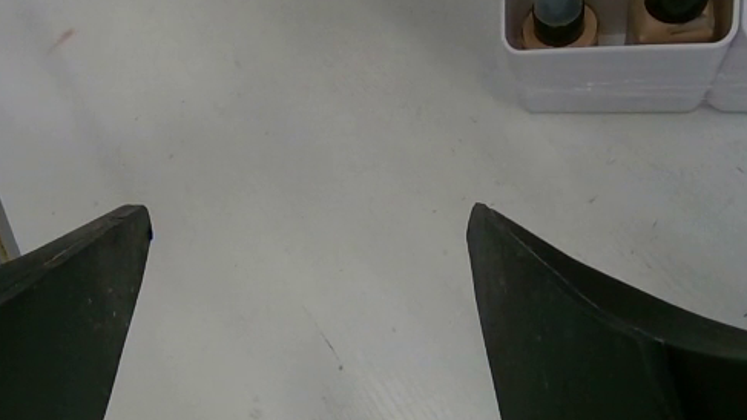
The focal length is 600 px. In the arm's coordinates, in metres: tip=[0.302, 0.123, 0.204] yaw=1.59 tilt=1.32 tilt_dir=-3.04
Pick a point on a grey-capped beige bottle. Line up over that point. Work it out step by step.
Grey-capped beige bottle: at (557, 0)
Spot straight below the gripper: (439, 327)
Gap right in the picture: about 0.076 m
Gap up in the picture: about 0.118 m
Picture right, in the arm's axes = (cos(yaw), sin(yaw)) = (cos(1.59), sin(1.59)) = (-0.019, 1.000)
Picture up, in the arm's axes = (-sin(yaw), cos(yaw)) = (-1.000, -0.019)
Move = gap right * picture right + gap up * picture up = 0.076 * (-0.019, 1.000) + 0.118 * (-1.000, -0.019) = (-0.119, 0.074) m
Target = tip + move = (0.302, 0.123) + (-0.119, 0.074) = (0.183, 0.197) m
Length of the move = sqrt((-0.119)^2 + 0.074^2) = 0.140 m
Lined up before the move (within 0.02 m)? 0.140 >= 0.02, so no
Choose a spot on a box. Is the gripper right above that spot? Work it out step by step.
Box: at (609, 85)
Spot straight below the gripper: (439, 327)
Gap right in the picture: about 0.098 m
Gap up in the picture: about 0.102 m
Picture right, in the arm's axes = (cos(yaw), sin(yaw)) = (cos(1.59), sin(1.59)) = (-0.019, 1.000)
Picture up, in the arm's axes = (-sin(yaw), cos(yaw)) = (-1.000, -0.019)
Move = gap right * picture right + gap up * picture up = 0.098 * (-0.019, 1.000) + 0.102 * (-1.000, -0.019) = (-0.104, 0.096) m
Target = tip + move = (0.302, 0.123) + (-0.104, 0.096) = (0.198, 0.219) m
Length of the move = sqrt((-0.104)^2 + 0.096^2) = 0.142 m
Lined up (within 0.02 m)? 0.142 >= 0.02, so no
